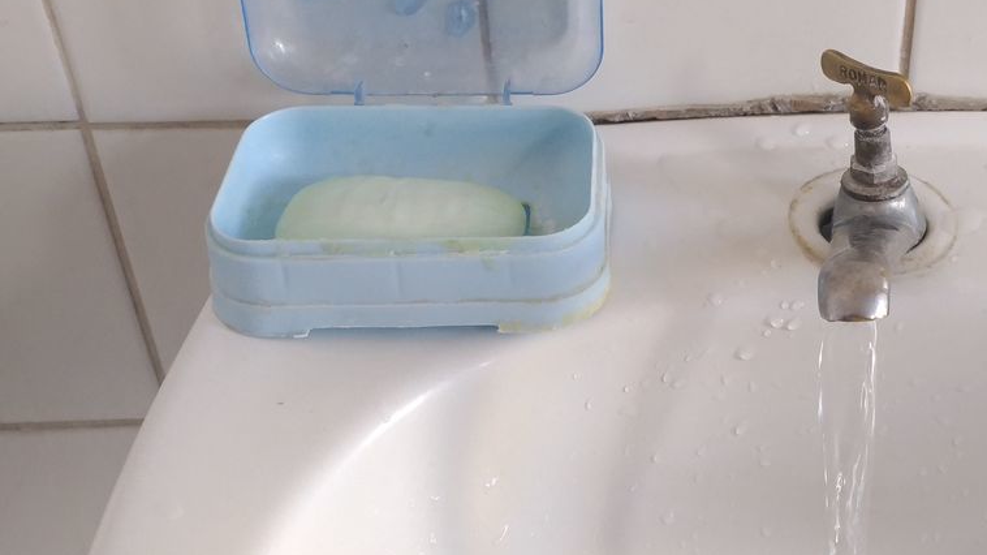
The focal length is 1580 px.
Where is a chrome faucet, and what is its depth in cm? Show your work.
Position in the image: (869, 199)
Opposite edges: (862, 319), (875, 69)
Size in the image = sqrt((875 - 862)^2 + (319 - 69)^2) = 250 px
Actual size: about 7.0 cm
Distance from the camera = focal length * actual size / size in the image = 1580 * 7.0 / 250 = 44.2 cm
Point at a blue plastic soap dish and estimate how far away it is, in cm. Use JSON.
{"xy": [417, 41], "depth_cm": 48.5}
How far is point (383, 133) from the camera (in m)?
0.47
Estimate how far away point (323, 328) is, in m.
0.43
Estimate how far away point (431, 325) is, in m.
0.43
